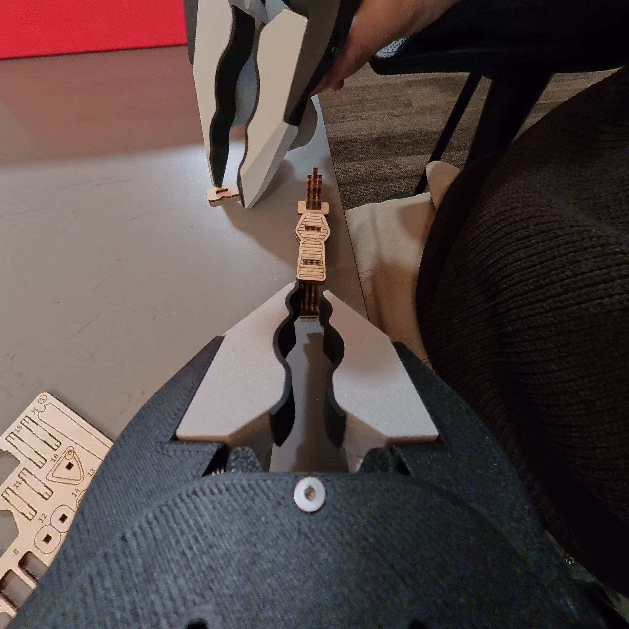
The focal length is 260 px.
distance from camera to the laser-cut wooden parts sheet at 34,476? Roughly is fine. I'd say 14 centimeters.
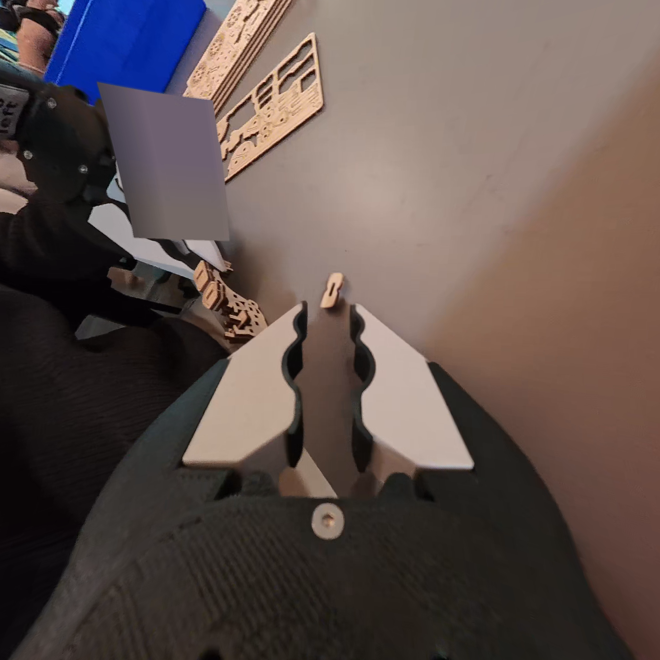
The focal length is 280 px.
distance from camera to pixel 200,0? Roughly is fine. I'd say 39 centimeters.
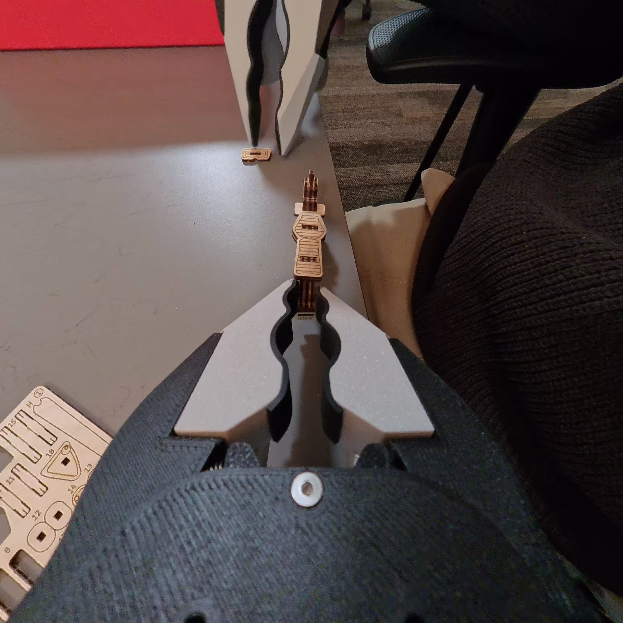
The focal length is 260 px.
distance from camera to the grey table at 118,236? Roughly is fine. I'd say 19 centimeters.
